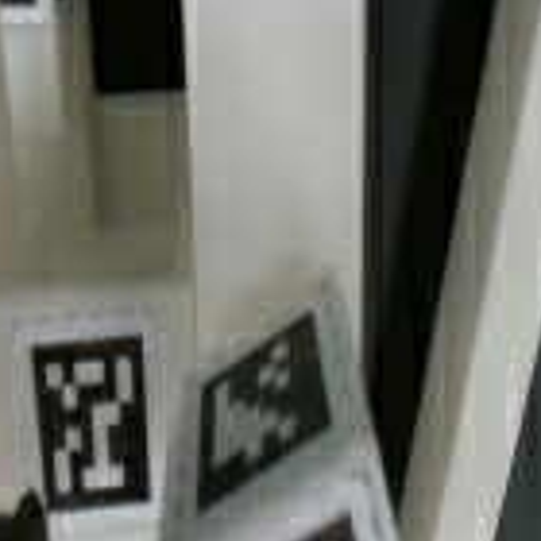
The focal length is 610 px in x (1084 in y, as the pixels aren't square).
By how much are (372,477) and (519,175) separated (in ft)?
0.41

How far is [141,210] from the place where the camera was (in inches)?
8.10

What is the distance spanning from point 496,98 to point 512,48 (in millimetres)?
10

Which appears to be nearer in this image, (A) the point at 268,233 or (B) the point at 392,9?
(A) the point at 268,233

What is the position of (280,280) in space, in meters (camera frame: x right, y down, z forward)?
(0.002, 0.001, 0.110)

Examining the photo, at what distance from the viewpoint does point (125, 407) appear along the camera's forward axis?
0.11 metres

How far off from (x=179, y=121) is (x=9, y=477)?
0.10 m

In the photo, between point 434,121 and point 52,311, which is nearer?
point 52,311

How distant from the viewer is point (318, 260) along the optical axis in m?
0.11

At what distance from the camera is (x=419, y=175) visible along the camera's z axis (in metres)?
0.21

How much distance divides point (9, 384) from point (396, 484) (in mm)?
161

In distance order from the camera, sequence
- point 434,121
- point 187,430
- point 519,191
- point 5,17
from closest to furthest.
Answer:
point 187,430 → point 5,17 → point 519,191 → point 434,121

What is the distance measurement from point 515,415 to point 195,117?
0.452 ft

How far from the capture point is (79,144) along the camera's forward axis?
7.31 inches

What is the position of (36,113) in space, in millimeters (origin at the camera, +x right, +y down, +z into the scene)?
(-65, -24, 169)

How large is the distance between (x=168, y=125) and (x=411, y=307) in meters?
0.09

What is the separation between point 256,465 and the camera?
8.3cm

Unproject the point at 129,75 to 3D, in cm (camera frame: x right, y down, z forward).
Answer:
(-4.6, -3.6, 19.9)

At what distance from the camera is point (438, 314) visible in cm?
22.0

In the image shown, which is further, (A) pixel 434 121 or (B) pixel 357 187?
(A) pixel 434 121

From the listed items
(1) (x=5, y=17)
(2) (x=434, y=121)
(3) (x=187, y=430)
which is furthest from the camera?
(2) (x=434, y=121)

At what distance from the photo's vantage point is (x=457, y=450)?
0.20 meters

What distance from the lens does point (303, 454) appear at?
81mm
